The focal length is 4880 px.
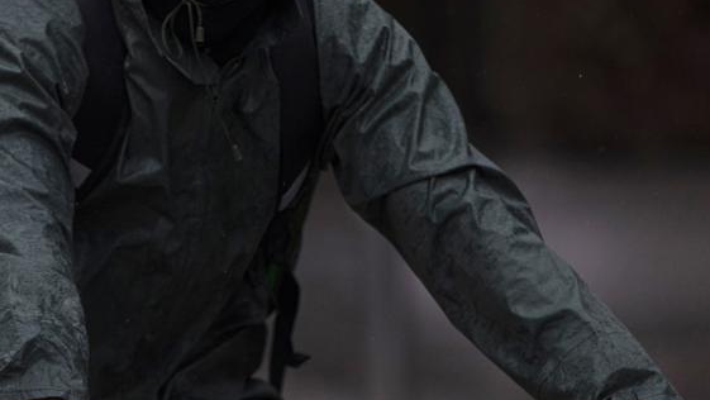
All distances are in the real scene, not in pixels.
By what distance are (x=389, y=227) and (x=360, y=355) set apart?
52.8ft

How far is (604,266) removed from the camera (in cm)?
2328

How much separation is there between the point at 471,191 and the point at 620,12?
1767cm

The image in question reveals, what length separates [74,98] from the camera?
6.22 m

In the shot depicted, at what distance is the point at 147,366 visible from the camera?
676 centimetres

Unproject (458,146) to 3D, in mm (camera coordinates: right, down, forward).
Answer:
(139, -72, 6518)

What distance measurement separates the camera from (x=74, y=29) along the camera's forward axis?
6.27 meters

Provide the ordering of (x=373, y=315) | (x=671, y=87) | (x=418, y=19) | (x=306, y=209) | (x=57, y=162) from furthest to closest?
(x=418, y=19), (x=671, y=87), (x=373, y=315), (x=306, y=209), (x=57, y=162)

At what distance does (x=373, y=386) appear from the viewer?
18.9m

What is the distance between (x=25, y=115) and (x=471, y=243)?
66 centimetres

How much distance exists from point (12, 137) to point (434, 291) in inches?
28.5

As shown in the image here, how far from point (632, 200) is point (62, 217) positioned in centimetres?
1801

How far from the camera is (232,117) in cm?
641

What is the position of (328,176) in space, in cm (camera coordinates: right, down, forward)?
(-15, -13, 2772)

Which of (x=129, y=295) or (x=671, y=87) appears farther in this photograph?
(x=671, y=87)

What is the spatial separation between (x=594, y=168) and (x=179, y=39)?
60.0 feet

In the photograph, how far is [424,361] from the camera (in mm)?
22476

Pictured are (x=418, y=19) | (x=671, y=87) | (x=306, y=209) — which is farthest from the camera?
(x=418, y=19)

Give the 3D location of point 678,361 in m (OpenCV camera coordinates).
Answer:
(1.38, 0.69, 20.75)

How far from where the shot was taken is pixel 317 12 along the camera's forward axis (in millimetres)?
6593

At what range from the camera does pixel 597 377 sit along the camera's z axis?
608 centimetres

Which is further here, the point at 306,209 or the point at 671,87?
the point at 671,87

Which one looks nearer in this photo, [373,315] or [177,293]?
[177,293]
